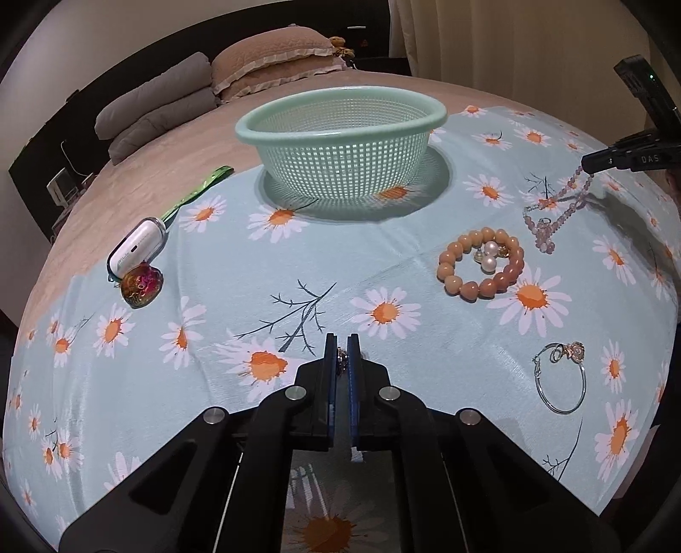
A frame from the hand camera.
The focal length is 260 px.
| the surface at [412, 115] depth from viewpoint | 10.0 in. |
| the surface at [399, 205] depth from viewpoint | 8.6 in. |
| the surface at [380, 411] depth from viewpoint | 2.9 in. |
